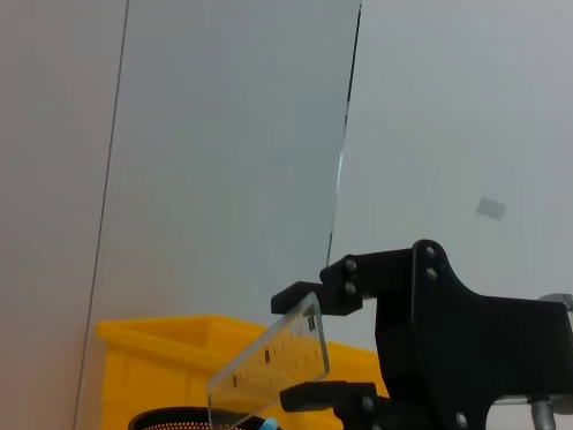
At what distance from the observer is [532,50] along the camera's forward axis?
32.70 inches

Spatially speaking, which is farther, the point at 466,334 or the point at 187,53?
the point at 187,53

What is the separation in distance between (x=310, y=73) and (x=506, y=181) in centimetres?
26.6

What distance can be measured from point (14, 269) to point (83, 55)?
0.560ft

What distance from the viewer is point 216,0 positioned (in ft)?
2.23

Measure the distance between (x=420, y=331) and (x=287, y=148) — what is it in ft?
1.86

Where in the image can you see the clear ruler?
(269, 366)

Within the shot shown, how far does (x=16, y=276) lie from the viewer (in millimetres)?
511

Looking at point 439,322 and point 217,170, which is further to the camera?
point 217,170

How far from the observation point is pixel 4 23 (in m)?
0.48

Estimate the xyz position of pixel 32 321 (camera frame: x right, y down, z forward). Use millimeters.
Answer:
(-189, 79, 527)

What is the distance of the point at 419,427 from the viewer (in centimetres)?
26.2

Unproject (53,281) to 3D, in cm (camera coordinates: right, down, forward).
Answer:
(-17.8, 5.1, 54.1)

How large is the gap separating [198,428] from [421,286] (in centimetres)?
19.1

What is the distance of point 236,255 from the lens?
29.52 inches

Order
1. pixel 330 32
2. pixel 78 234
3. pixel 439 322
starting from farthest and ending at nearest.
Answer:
pixel 330 32
pixel 78 234
pixel 439 322

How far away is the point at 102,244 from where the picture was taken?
0.58 meters

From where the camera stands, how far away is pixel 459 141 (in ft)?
2.83
